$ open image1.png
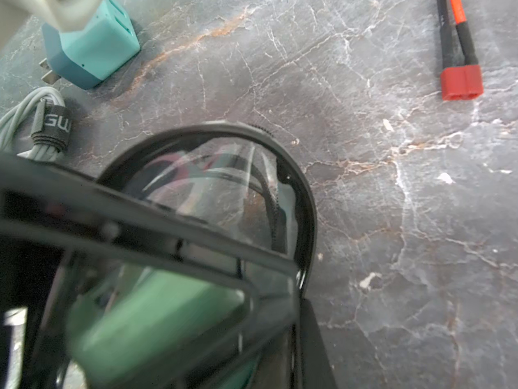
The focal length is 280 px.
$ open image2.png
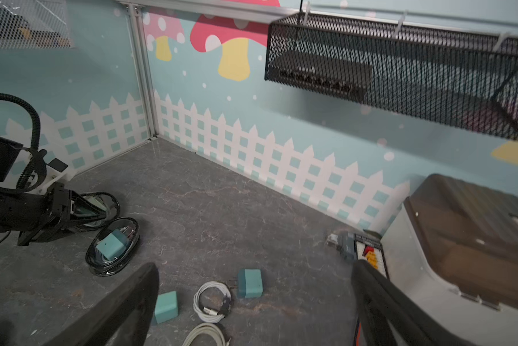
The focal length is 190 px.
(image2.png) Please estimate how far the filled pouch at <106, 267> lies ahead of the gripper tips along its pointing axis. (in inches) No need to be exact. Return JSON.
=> {"value_in": 7}
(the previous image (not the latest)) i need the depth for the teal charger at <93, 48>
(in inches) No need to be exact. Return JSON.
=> {"value_in": 6}
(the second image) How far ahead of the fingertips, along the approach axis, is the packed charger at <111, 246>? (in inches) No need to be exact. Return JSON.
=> {"value_in": 8}
